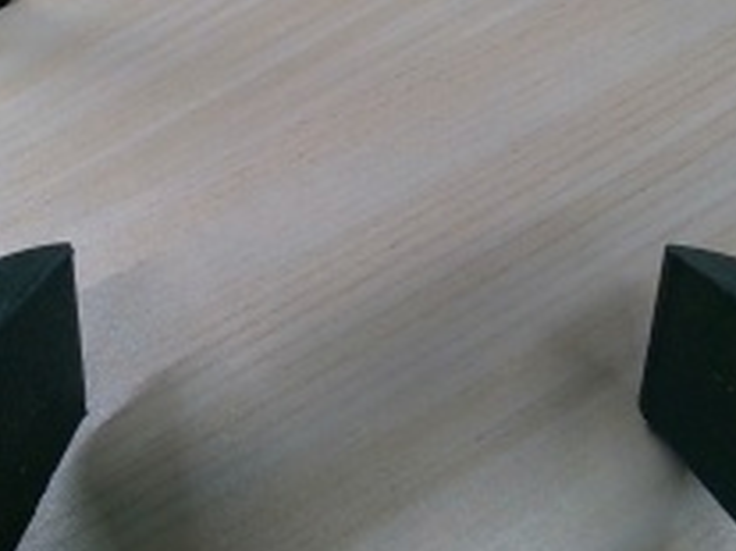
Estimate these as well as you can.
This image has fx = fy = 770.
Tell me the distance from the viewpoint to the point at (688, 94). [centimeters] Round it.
19 cm
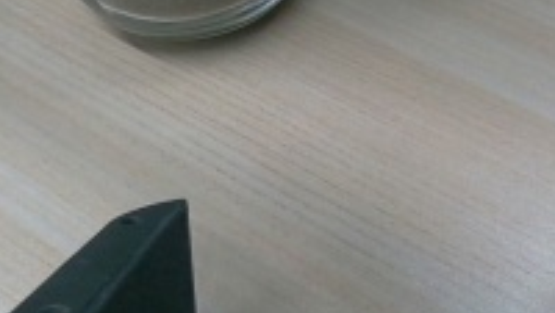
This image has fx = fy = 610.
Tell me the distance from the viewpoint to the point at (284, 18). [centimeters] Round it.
19 cm
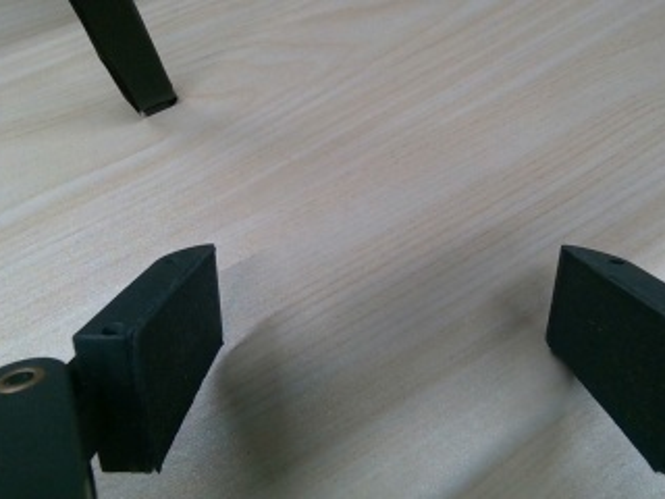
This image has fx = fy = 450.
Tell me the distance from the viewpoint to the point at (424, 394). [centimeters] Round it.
13 cm
